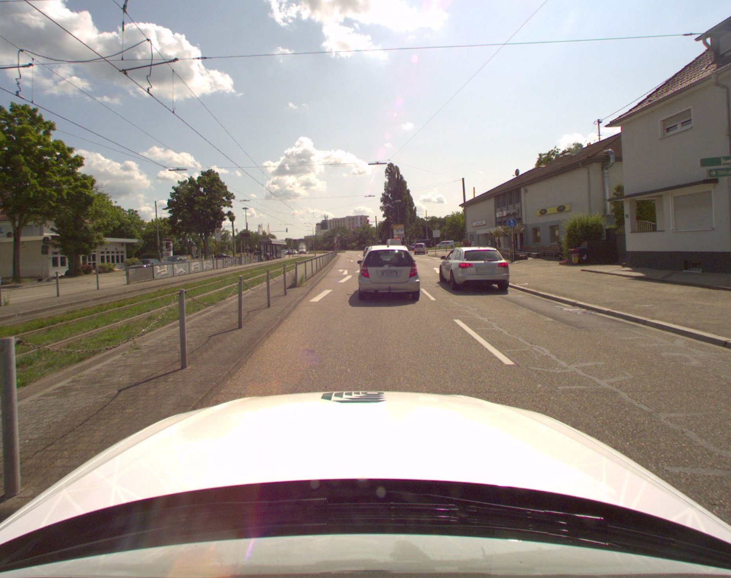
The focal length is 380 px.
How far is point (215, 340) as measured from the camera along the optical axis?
5968 mm

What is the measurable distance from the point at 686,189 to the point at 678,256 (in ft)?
8.33

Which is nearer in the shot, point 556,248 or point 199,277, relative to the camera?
point 199,277

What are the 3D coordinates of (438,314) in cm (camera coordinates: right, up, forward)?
(156, -51, 862)

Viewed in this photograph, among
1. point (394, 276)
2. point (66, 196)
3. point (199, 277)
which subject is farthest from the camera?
point (66, 196)

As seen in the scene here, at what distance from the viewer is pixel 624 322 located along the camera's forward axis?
25.2ft

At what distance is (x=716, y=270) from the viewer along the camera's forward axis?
13908 millimetres

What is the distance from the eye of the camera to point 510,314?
8.64 metres

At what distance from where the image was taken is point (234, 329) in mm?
6697

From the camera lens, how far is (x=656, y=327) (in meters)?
7.12

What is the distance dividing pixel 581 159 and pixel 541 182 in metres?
6.70

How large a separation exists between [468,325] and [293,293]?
20.3ft

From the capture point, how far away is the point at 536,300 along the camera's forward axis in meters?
10.6

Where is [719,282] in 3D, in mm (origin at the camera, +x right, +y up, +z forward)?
(9580, 227, 10981)

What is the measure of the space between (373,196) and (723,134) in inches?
1906

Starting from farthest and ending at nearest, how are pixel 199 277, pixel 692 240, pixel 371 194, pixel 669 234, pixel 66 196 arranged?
pixel 371 194 → pixel 66 196 → pixel 199 277 → pixel 669 234 → pixel 692 240

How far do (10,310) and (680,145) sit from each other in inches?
920

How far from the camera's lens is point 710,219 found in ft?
45.8

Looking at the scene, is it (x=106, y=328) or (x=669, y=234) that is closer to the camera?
(x=106, y=328)

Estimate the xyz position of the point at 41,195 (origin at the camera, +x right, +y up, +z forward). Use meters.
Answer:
(-20.84, 5.88, 23.09)

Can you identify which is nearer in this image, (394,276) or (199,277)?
(394,276)

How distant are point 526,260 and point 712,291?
17297 mm

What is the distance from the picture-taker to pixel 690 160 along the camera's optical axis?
564 inches
